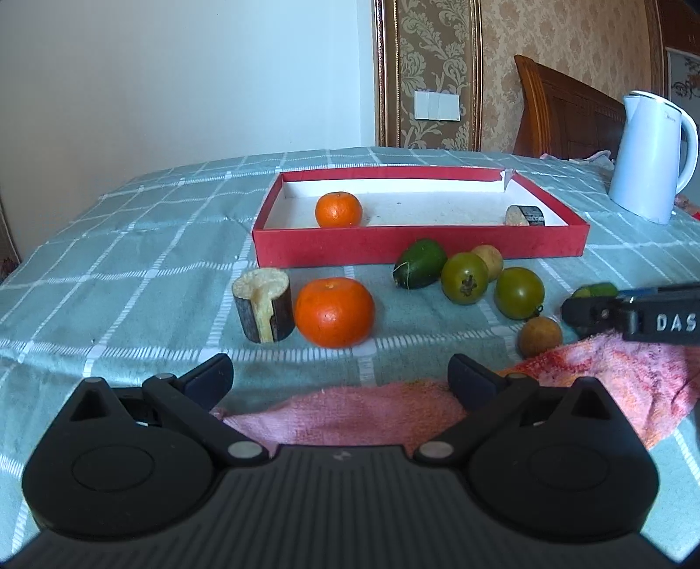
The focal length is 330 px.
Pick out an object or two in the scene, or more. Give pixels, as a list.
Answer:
- kettle (652, 158)

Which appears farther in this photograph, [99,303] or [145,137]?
[145,137]

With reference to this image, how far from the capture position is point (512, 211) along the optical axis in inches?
10.98

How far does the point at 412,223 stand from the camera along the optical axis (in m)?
0.321

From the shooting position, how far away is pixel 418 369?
0.165 meters

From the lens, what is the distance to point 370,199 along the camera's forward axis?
14.93 inches

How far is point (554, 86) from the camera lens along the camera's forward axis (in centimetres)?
94.3

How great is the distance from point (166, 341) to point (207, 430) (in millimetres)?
143

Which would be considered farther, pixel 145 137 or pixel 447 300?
pixel 145 137

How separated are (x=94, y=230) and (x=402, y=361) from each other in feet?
1.429

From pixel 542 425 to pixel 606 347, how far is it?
12.2cm

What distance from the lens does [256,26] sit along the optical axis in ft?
2.197

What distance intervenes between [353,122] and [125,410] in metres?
0.979

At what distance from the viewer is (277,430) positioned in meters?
0.122

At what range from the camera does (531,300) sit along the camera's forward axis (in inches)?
7.13

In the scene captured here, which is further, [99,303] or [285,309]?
[99,303]

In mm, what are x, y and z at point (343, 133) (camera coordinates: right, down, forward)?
(7, -431, 911)

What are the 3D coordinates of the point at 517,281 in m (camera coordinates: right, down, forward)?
(0.112, 0.003, 0.187)
